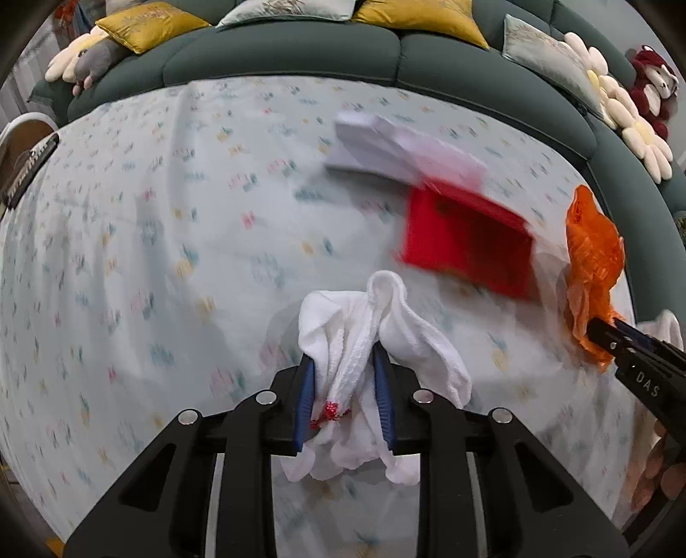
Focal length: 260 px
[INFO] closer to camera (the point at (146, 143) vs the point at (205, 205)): the point at (205, 205)
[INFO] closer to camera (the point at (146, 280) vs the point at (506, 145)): the point at (146, 280)
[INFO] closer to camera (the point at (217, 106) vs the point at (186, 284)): the point at (186, 284)
